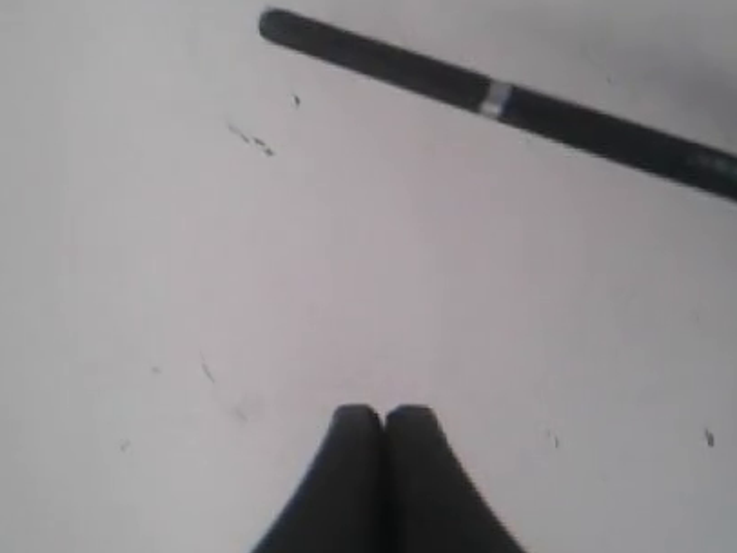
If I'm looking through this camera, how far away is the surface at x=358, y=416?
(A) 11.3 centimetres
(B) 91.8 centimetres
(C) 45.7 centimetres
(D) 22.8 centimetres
(A) 11.3 centimetres
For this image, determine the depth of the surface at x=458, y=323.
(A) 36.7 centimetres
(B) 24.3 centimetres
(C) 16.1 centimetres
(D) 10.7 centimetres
(B) 24.3 centimetres
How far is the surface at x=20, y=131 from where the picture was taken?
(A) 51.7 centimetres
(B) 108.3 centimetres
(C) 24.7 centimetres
(C) 24.7 centimetres
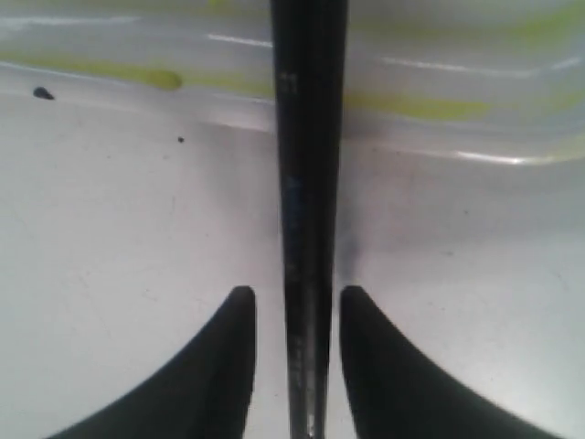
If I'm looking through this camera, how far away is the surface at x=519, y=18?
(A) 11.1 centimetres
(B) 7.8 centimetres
(B) 7.8 centimetres
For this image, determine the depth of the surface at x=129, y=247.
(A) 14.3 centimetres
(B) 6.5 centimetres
(A) 14.3 centimetres
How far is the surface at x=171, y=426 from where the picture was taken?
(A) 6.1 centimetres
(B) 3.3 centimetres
(A) 6.1 centimetres
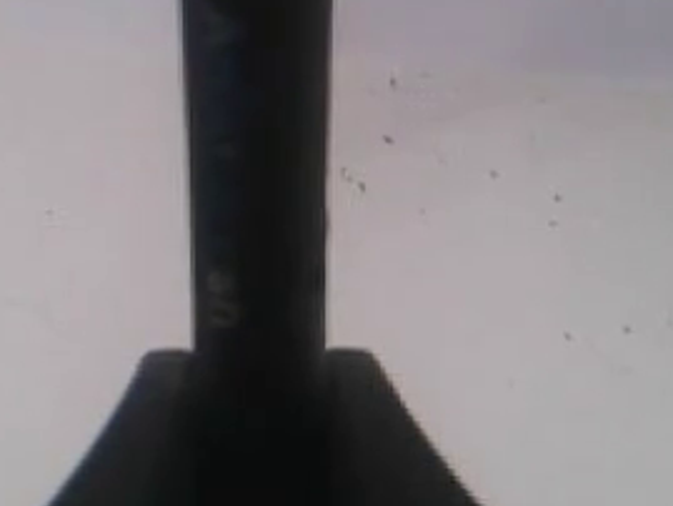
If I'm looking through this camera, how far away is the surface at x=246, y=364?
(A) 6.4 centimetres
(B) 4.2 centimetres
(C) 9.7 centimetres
(C) 9.7 centimetres
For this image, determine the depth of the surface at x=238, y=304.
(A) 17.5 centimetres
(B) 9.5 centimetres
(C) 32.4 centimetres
(B) 9.5 centimetres
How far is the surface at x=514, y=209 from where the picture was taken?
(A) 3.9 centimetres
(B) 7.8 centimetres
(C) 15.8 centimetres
(C) 15.8 centimetres
